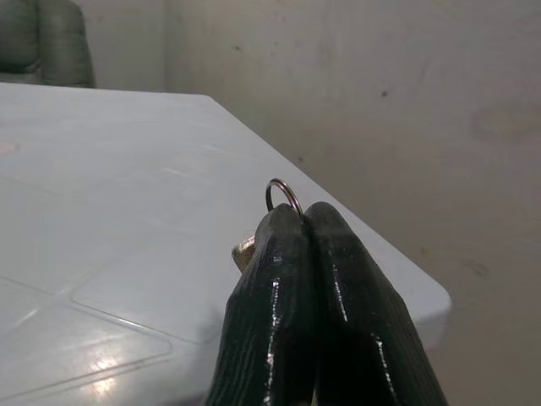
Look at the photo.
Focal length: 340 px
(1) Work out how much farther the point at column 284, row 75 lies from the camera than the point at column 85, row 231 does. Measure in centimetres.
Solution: 46.9 centimetres.
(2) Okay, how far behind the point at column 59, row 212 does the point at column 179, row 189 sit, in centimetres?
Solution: 7.4 centimetres.
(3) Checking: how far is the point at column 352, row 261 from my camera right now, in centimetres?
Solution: 6.8 centimetres.
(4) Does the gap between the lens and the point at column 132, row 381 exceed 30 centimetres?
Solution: Nope.
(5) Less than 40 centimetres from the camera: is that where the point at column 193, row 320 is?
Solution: Yep.
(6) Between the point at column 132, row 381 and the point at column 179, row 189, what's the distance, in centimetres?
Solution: 23.6 centimetres.
